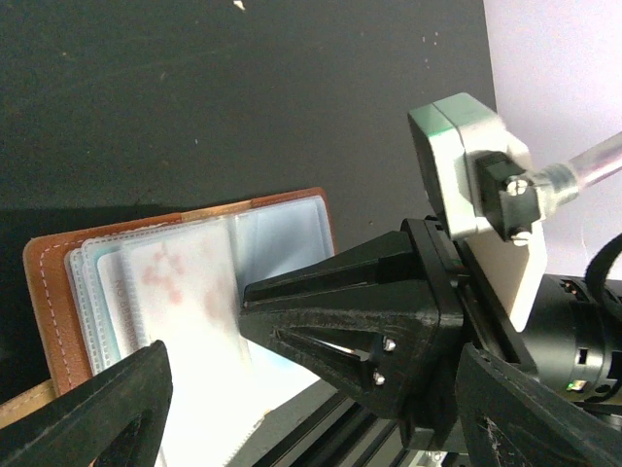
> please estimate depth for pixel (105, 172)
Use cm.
13.9
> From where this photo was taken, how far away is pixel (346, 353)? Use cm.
17.3
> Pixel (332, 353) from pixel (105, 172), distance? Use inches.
4.6
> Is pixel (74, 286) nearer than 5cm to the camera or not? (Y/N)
N
